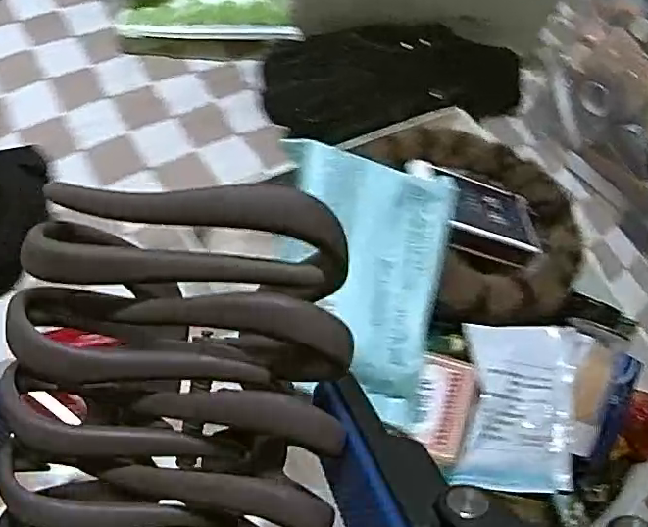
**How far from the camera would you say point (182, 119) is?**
roughly 0.428 meters

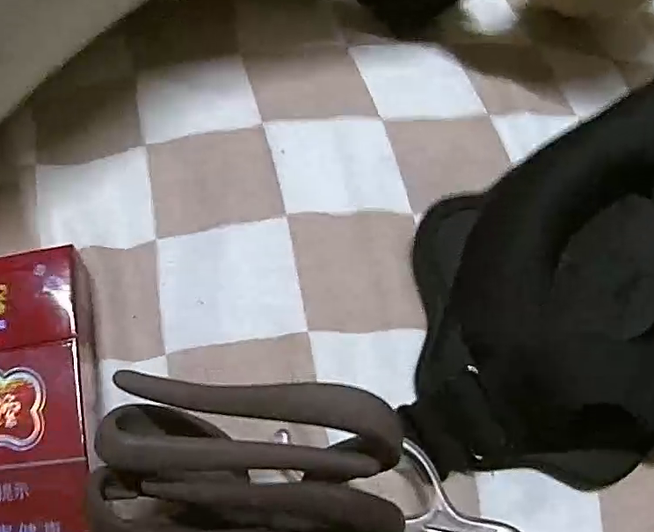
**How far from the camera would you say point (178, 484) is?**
roughly 0.081 meters

